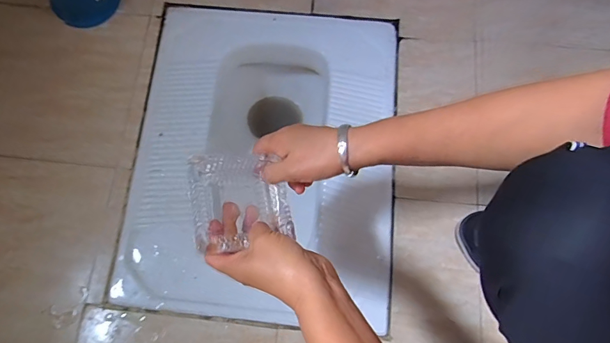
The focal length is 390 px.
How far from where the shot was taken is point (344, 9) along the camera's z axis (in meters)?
0.747

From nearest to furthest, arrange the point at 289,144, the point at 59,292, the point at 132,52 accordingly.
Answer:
the point at 289,144
the point at 59,292
the point at 132,52

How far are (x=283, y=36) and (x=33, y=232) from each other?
541 millimetres

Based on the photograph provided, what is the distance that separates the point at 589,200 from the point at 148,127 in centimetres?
61.3

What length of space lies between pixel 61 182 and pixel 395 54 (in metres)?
0.623

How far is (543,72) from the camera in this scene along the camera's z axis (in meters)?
0.715

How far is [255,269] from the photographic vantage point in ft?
1.146

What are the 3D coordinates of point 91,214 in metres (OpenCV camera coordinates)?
(-0.352, 0.071, 0.616)

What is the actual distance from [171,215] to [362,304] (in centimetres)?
33.8

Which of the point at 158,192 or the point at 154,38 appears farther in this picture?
the point at 154,38

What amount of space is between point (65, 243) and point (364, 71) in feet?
1.922

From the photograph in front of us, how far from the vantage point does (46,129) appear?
2.132 ft

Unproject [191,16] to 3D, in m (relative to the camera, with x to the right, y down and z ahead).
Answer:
(-0.214, -0.290, 0.729)

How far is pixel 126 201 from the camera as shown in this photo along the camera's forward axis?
2.072 feet

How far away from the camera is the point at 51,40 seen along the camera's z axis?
69.8 centimetres

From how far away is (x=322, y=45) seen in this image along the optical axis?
727 millimetres

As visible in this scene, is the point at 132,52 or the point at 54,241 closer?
the point at 54,241

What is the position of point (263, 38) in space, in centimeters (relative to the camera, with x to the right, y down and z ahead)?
(-7.8, -24.1, 71.6)

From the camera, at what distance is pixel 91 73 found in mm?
684

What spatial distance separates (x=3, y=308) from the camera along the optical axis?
0.562 meters

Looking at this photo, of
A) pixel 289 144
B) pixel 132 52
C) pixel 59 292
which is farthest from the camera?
pixel 132 52

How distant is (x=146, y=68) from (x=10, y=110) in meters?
0.248

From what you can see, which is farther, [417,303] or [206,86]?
[206,86]
